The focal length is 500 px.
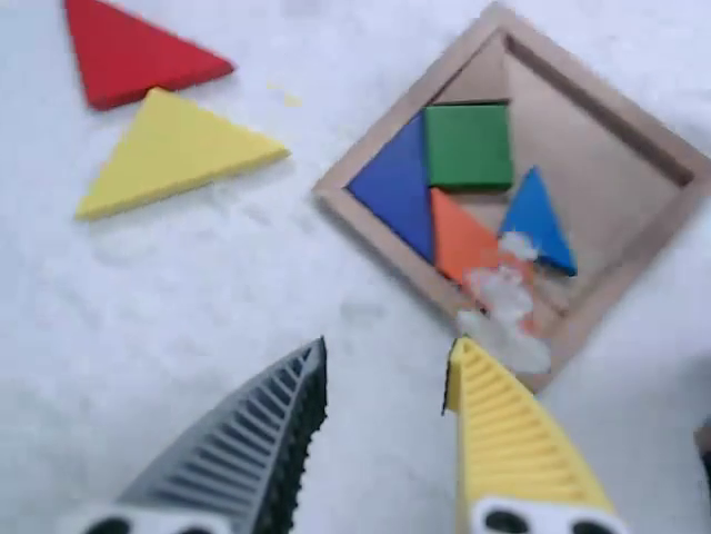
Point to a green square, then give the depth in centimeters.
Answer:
[467, 146], 18.9 centimeters

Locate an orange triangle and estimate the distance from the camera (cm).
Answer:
(461, 244), 18.5 cm

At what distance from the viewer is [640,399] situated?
18.6 cm

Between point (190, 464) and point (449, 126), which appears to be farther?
point (449, 126)

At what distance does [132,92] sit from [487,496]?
0.603ft

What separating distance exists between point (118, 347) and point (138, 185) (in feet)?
0.203

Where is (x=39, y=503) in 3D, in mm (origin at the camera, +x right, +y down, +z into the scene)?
(-115, 91, 190)

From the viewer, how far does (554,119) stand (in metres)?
0.194

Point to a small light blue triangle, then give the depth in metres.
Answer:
(539, 217), 0.189 metres

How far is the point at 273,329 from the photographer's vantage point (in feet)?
0.626

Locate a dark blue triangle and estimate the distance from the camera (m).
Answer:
[399,189], 0.190 m

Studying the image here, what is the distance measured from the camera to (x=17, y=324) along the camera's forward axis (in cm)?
19.5

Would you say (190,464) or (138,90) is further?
(138,90)

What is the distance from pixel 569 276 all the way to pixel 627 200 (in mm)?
37

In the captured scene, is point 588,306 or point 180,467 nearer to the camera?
point 180,467

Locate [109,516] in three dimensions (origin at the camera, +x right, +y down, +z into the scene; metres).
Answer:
(-0.036, 0.039, 0.078)

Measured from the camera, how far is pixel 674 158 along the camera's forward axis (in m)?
0.187

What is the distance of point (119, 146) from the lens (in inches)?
7.60

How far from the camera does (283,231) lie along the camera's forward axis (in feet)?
0.632

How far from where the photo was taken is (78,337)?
7.60 inches

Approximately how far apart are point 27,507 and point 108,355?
0.214ft
